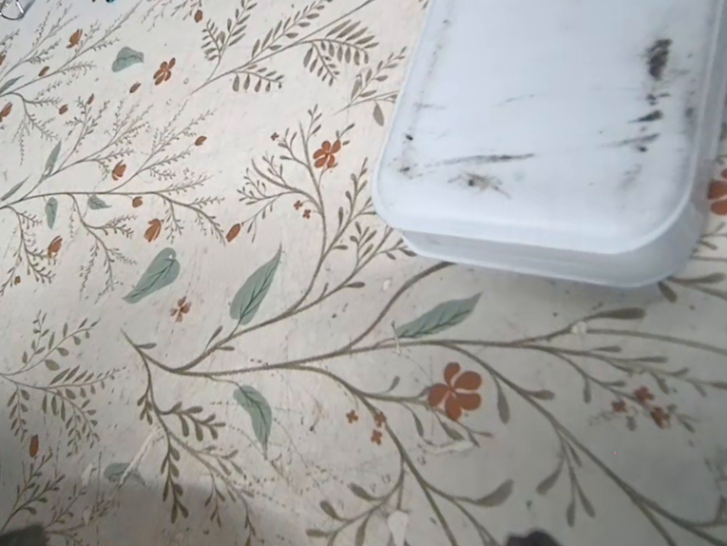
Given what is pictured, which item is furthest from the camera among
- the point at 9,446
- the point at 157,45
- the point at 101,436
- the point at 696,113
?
the point at 157,45

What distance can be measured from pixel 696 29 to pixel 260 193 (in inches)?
6.50

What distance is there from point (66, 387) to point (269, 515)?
5.07 inches

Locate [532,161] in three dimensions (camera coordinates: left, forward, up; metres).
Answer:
(-0.044, 0.179, 0.029)

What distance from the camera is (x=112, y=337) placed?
0.930ft

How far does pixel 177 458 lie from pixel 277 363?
0.169ft

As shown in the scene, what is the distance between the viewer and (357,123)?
0.258 m

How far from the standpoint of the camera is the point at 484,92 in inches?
7.65

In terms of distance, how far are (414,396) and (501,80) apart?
0.093 meters

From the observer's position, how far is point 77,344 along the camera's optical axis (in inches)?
11.55

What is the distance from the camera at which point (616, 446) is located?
6.90 inches

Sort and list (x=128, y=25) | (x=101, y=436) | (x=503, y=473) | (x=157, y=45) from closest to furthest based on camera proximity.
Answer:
(x=503, y=473) → (x=101, y=436) → (x=157, y=45) → (x=128, y=25)

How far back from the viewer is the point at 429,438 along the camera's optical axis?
198 millimetres

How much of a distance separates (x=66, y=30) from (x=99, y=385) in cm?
28.3

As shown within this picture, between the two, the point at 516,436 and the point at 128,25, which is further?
the point at 128,25

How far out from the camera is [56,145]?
14.73 inches

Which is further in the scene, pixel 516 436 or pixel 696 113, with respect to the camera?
pixel 516 436

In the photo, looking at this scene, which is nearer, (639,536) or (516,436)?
(639,536)

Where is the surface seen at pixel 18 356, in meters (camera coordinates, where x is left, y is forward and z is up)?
(0.178, 0.312, -0.039)

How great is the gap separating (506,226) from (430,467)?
0.069 meters

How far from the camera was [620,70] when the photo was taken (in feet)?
0.577

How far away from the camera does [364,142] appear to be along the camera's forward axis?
25.2 centimetres

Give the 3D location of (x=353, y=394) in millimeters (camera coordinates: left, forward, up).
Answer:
(5, 215, -36)
